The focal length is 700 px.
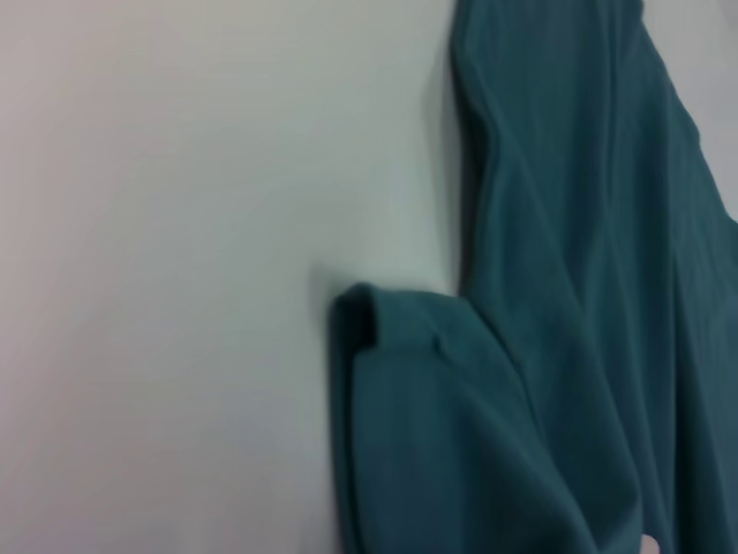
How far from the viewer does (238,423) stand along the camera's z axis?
167mm

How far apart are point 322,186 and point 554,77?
0.233 meters

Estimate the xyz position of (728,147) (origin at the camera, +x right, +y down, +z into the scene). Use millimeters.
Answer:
(426, -156, 824)

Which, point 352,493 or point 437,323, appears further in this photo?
point 437,323

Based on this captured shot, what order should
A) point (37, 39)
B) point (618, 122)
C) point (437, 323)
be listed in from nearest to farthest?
point (37, 39) < point (437, 323) < point (618, 122)

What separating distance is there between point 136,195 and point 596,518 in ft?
0.727

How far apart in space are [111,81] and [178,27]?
30 millimetres

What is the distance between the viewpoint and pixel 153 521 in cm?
14.4

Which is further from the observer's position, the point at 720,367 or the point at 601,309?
the point at 720,367

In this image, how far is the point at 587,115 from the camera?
42.1 cm

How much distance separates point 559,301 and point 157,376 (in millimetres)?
191

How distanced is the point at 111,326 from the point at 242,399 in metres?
0.038

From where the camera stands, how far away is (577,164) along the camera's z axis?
0.386m

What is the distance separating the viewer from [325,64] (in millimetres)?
227

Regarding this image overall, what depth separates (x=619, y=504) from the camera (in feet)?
0.982

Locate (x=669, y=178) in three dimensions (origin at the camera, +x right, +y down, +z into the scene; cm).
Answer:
(21.4, -7.2, 49.2)

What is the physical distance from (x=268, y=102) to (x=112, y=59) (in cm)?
5.0

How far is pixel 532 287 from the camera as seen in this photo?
0.288 m

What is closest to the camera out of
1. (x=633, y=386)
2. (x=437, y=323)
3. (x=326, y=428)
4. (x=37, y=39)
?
(x=37, y=39)

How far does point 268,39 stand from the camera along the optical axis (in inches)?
8.17

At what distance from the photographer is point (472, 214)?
28.5cm

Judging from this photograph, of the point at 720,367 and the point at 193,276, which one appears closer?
the point at 193,276

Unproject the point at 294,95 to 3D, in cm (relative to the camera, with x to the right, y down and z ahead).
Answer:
(-2.0, -5.6, 21.1)
